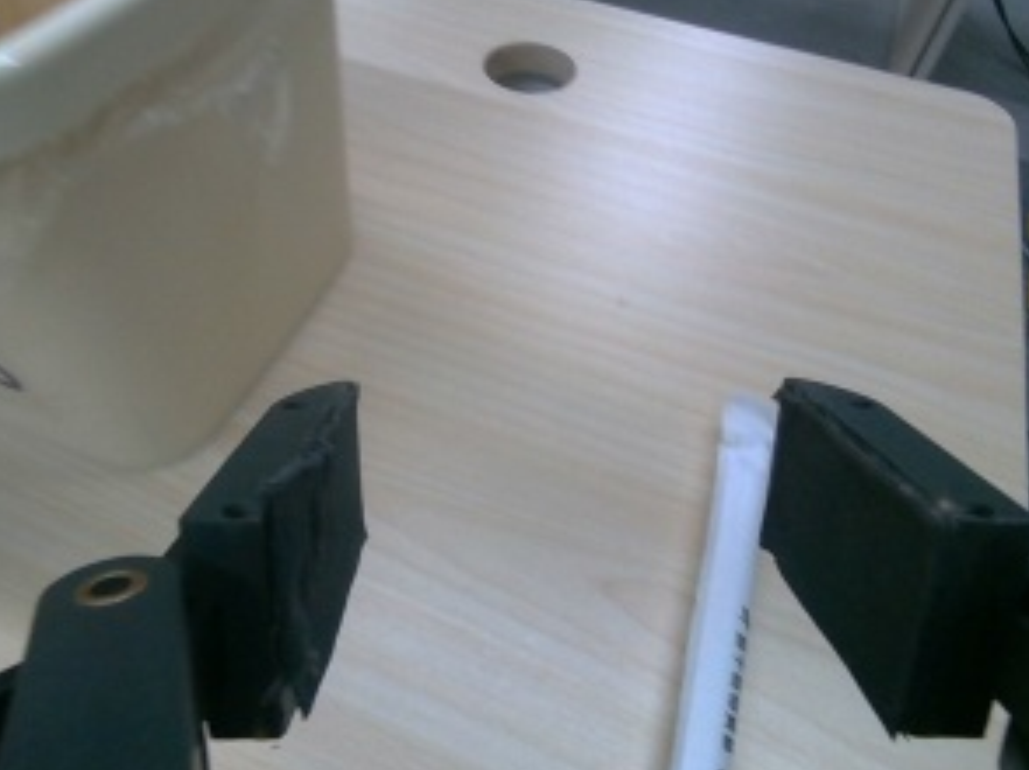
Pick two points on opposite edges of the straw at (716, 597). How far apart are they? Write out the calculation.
Actual span ≈ 1.6 cm
Edges: (696, 595), (751, 602)
Apparent span = sqrt((751 - 696)^2 + (602 - 595)^2) = 55 px
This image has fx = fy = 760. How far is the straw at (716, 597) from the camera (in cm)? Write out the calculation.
Depth = focal length * actual span / apparent span = 760 * 1.6 / 55 = 22.1 cm
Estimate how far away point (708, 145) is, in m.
0.374
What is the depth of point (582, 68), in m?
0.409
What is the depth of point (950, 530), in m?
0.066
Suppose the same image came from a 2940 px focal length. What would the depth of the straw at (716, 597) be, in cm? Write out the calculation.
Depth = focal length * actual span / apparent span = 2940 * 1.6 / 55 = 85.5 cm
